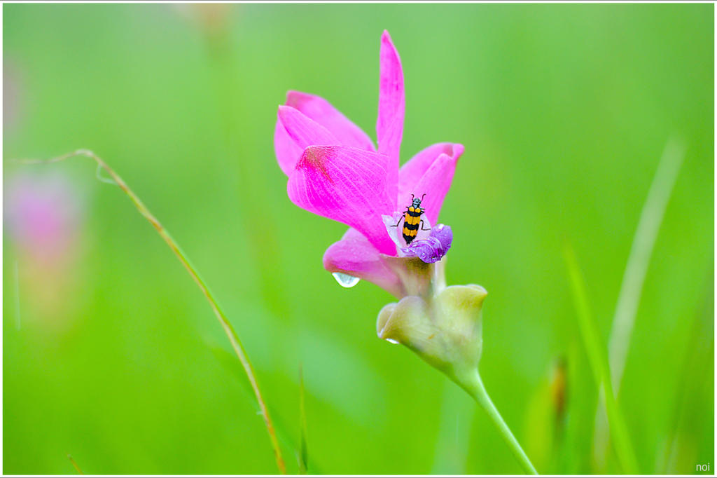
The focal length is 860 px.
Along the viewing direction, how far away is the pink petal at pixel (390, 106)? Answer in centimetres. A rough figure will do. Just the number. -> 19
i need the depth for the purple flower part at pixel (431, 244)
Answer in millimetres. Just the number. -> 186
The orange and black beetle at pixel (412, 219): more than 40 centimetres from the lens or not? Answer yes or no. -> no
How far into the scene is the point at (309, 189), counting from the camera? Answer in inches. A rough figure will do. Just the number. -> 7
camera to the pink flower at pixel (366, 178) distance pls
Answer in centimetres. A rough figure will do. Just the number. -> 18
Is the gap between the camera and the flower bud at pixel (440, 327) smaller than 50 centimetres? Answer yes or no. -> yes
